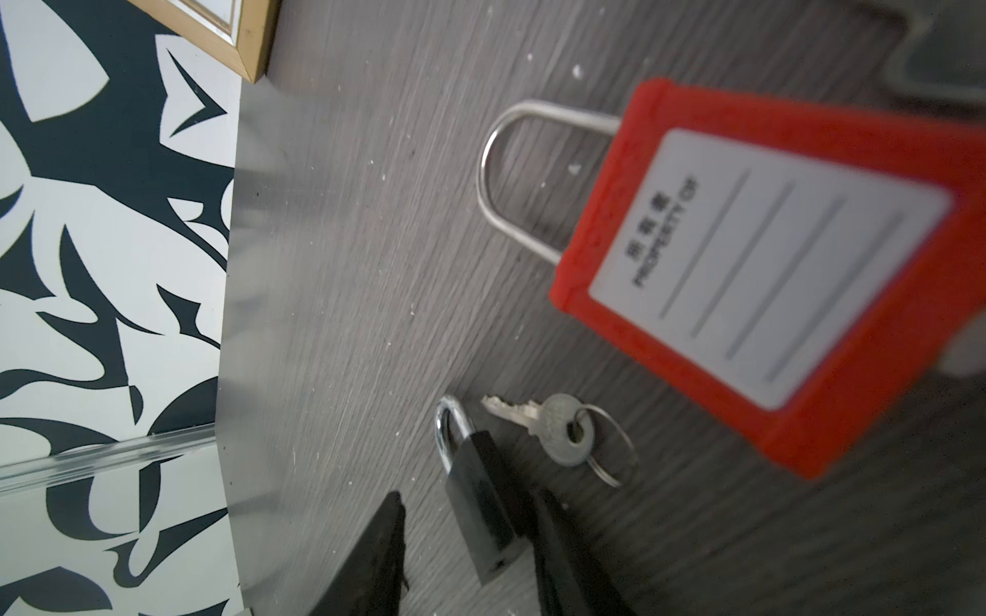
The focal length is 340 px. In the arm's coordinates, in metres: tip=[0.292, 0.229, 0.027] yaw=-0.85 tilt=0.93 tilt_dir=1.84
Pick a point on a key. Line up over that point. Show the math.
Key: at (566, 432)
Spot straight below the gripper: (477, 503)
Gap right in the picture ~ 0.019 m
Gap up in the picture ~ 0.022 m
Picture right, in the arm's axes = (cos(yaw), sin(yaw)) = (cos(-0.85), sin(-0.85)) = (0.660, -0.751)
Picture up, in the arm's axes = (-sin(yaw), cos(yaw)) = (0.751, 0.660)
Move = gap right * picture right + gap up * picture up = 0.019 * (0.660, -0.751) + 0.022 * (0.751, 0.660) = (0.029, 0.000) m
Goal = tip + move = (0.292, 0.229) + (0.029, 0.000) = (0.321, 0.229) m
Length of the move = sqrt(0.029**2 + 0.000**2) = 0.029 m
Lined up before the move (within 0.02 m)? 0.029 >= 0.02, so no
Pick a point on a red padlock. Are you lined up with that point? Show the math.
Red padlock: at (772, 260)
Spot straight below the gripper: (477, 503)
Gap right in the picture ~ 0.059 m
Gap up in the picture ~ 0.061 m
Picture right, in the arm's axes = (cos(yaw), sin(yaw)) = (cos(-0.85), sin(-0.85)) = (0.660, -0.751)
Picture up, in the arm's axes = (-sin(yaw), cos(yaw)) = (0.751, 0.660)
Move = gap right * picture right + gap up * picture up = 0.059 * (0.660, -0.751) + 0.061 * (0.751, 0.660) = (0.085, -0.004) m
Goal = tip + move = (0.292, 0.229) + (0.085, -0.004) = (0.377, 0.225) m
Length of the move = sqrt(0.085**2 + (-0.004)**2) = 0.085 m
Lined up (within 0.02 m)? 0.085 >= 0.02, so no
